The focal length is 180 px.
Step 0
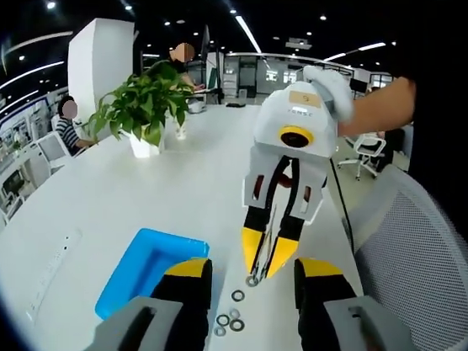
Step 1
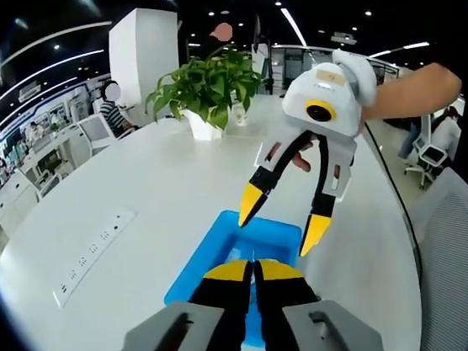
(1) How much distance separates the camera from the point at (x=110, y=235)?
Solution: 294 mm.
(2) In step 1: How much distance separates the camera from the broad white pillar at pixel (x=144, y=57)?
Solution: 2245 mm.
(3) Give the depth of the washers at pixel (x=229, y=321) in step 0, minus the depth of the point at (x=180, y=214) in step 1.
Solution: -167 mm.
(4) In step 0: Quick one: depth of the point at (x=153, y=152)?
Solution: 628 mm.
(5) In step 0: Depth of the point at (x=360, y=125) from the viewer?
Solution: 223 mm.
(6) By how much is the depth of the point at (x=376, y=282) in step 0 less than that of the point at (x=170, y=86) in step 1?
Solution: 302 mm.
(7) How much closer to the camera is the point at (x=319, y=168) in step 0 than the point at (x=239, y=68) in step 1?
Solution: 346 mm.
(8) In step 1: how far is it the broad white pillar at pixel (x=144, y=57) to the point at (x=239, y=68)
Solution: 2854 mm.
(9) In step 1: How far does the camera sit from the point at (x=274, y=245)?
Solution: 257 mm.
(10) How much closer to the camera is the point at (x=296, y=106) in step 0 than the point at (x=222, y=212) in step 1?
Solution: 146 mm.
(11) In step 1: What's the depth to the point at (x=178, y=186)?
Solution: 423 mm.
